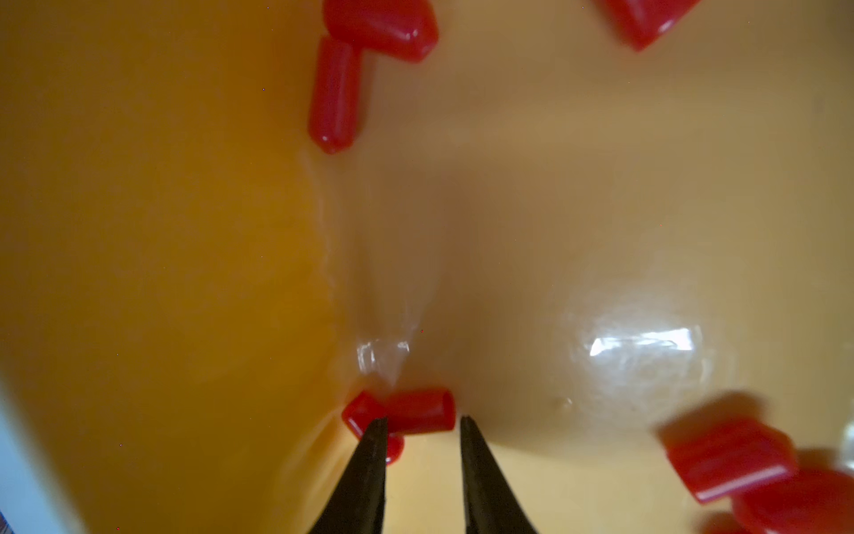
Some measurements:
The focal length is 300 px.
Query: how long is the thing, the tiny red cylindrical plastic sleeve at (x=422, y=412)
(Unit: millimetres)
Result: 22 millimetres
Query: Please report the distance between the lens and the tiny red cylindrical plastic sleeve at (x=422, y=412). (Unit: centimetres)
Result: 9.3 centimetres
